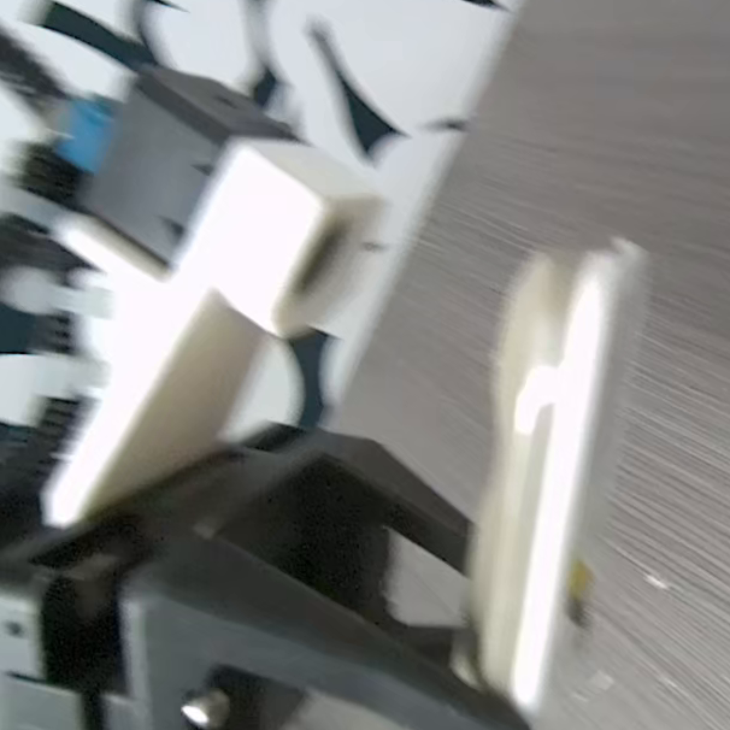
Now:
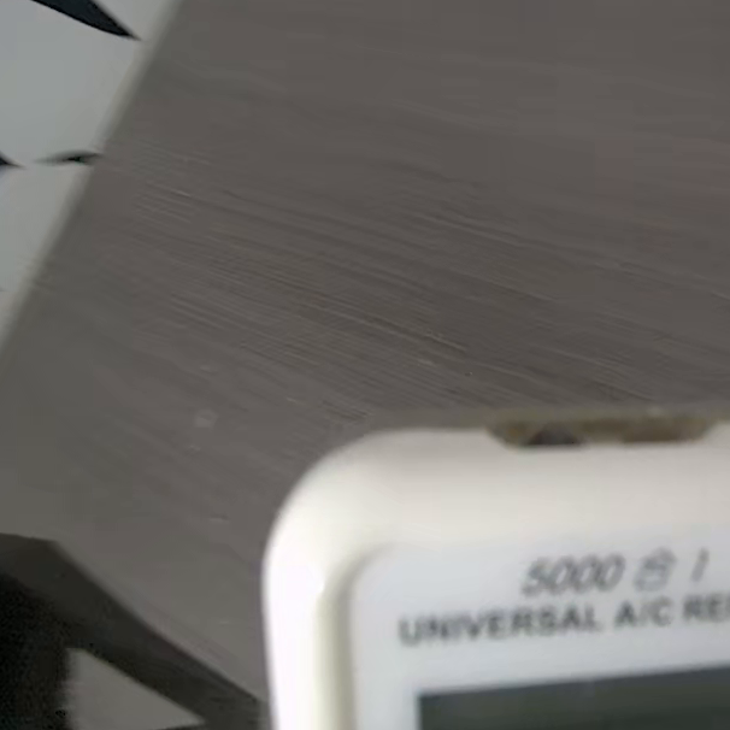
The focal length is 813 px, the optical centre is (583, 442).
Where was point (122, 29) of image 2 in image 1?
[489, 0]
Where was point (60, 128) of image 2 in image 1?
[438, 97]
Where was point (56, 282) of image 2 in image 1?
[434, 235]
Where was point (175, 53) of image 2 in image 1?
[537, 14]
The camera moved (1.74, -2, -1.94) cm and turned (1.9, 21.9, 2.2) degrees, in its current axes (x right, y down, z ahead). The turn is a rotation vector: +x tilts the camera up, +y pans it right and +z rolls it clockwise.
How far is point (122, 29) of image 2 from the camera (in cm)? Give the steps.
Match in image 1: (489, 0)
Lens distortion: small, but non-square pixels can throw off triangulation
Depth ≈ 69.3 cm
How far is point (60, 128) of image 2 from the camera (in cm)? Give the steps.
Match in image 1: (438, 97)
Lens distortion: small, but non-square pixels can throw off triangulation
Depth ≈ 67.8 cm
